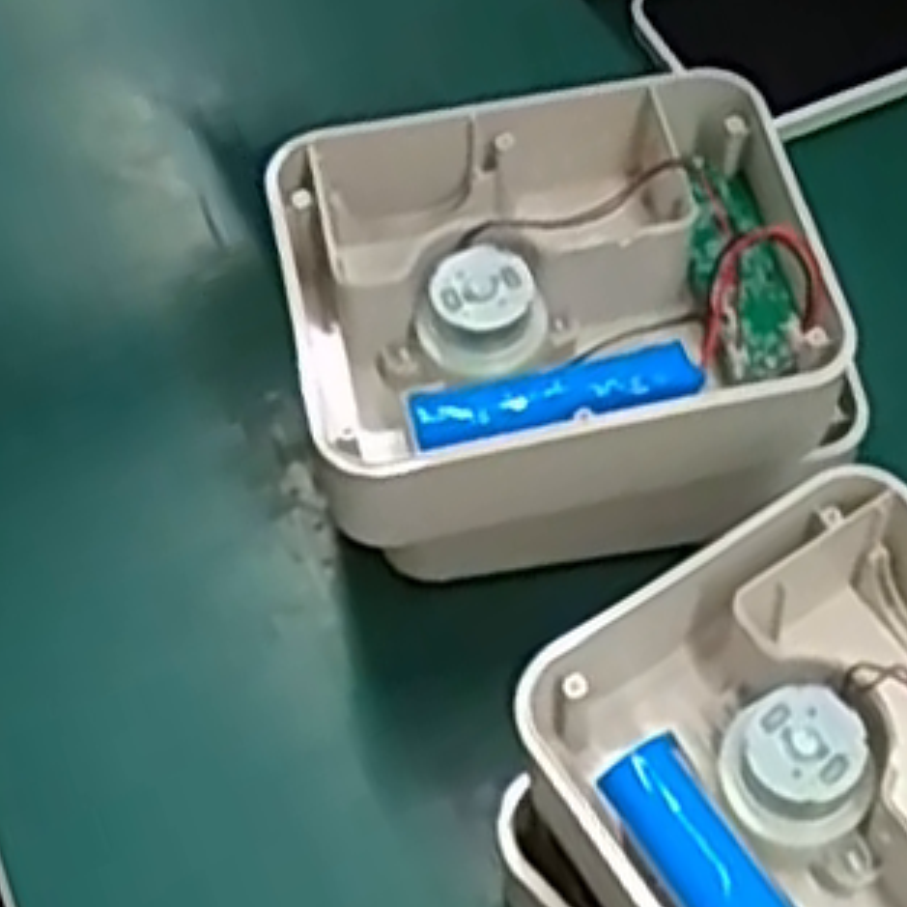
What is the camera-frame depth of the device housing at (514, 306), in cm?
44.0
